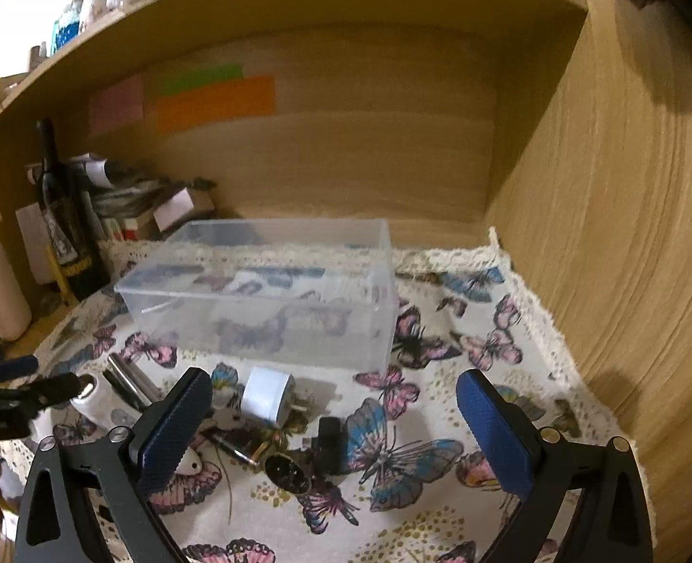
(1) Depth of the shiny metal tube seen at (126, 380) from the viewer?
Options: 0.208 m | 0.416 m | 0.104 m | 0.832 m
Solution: 0.208 m
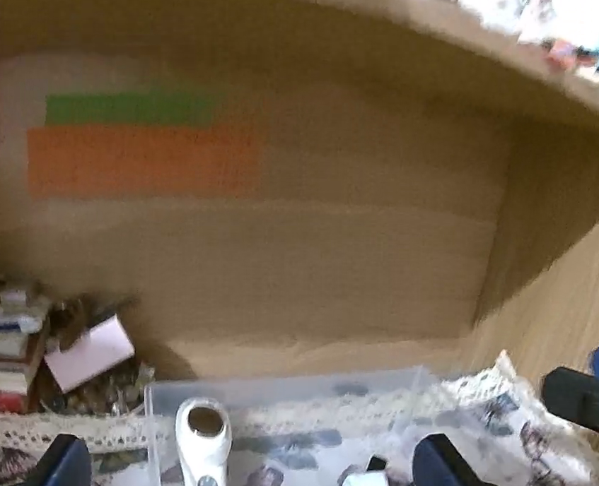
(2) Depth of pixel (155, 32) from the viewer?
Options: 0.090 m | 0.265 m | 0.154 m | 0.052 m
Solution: 0.265 m
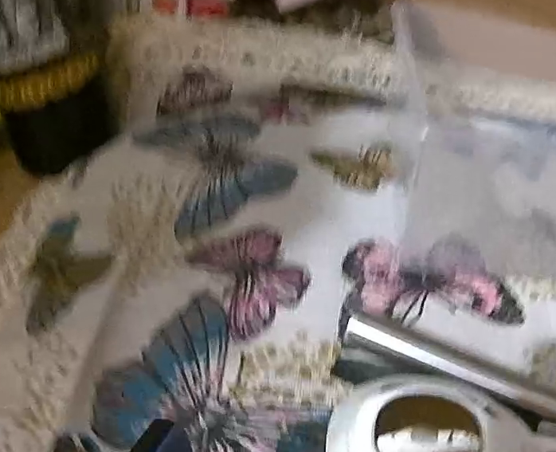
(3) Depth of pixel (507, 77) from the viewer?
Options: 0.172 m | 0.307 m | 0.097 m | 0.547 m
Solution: 0.307 m
